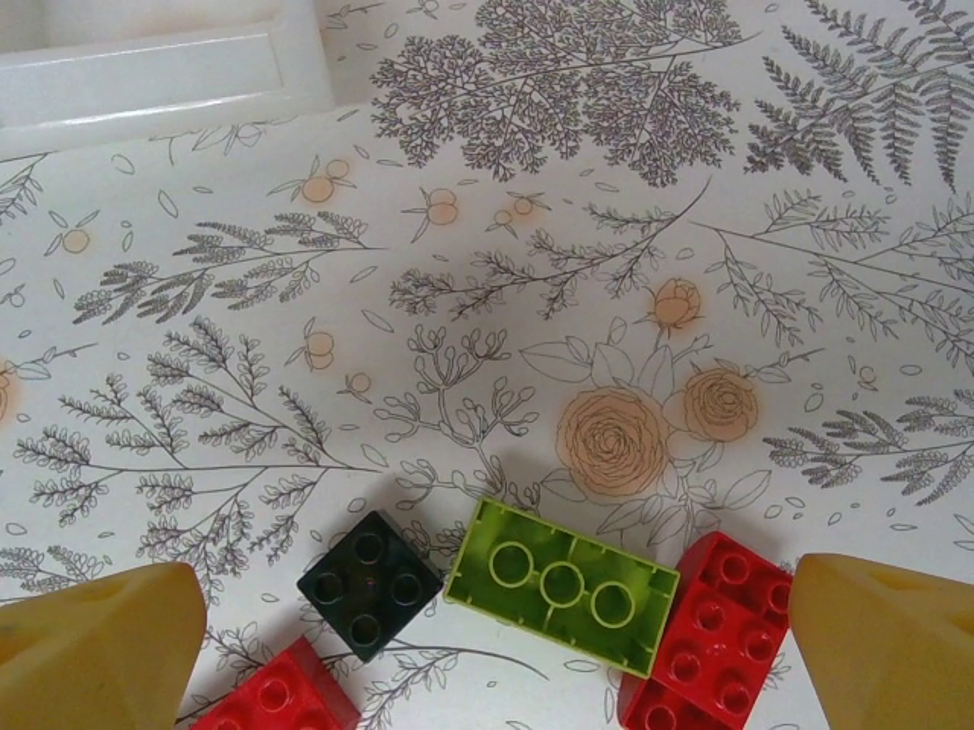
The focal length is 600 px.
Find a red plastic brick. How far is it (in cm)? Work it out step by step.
Pixel: (725, 631)
Endpoints: (667, 627), (767, 675)
Size in the image = √((767 - 667)² + (675 - 627)²) = 111 px
Actual size ≈ 3.2 cm
Distance = focal length · actual size / size in the image = 600 · 3.2 / 111 = 17.3 cm
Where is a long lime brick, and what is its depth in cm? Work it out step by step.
Pixel: (576, 592)
Endpoints: (461, 547), (662, 626)
Size in the image = √((662 - 461)² + (626 - 547)²) = 216 px
Actual size ≈ 6.3 cm
Distance = focal length · actual size / size in the image = 600 · 6.3 / 216 = 17.5 cm
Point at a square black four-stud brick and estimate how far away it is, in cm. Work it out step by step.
Pixel: (370, 584)
Endpoints: (329, 624), (409, 548)
Size in the image = √((409 - 329)² + (624 - 548)²) = 110 px
Actual size ≈ 3.1 cm
Distance = focal length · actual size / size in the image = 600 · 3.1 / 110 = 16.9 cm
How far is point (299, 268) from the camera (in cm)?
21.6
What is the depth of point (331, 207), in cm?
22.2
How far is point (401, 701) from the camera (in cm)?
18.5
